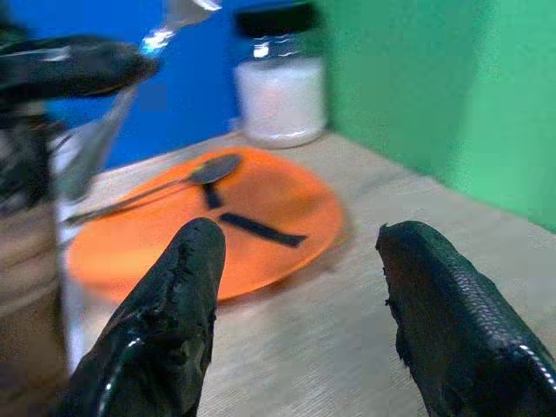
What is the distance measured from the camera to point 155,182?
397 millimetres

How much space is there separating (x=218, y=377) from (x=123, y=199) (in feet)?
0.76

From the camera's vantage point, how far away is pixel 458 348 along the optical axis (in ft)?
0.21

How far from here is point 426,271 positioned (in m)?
0.07

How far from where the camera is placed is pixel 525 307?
0.746 feet

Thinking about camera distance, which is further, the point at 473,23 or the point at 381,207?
the point at 381,207

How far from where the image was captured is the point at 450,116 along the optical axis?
314mm

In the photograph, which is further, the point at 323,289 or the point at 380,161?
the point at 380,161

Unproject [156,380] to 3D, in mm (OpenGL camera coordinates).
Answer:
(-21, -30, -61)

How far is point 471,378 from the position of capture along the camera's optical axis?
61 millimetres

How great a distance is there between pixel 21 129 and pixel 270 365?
0.20 meters

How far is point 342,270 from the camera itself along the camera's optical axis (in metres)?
0.27

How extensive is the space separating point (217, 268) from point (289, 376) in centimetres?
14.1

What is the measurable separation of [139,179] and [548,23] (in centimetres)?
42.0

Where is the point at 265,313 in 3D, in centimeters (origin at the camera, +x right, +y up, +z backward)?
(-0.8, -7.4, -24.6)

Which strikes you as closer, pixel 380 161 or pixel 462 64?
pixel 462 64

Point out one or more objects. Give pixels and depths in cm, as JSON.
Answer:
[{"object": "spoon", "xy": [188, 181], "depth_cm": 39.3}]

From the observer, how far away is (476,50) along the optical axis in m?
0.27
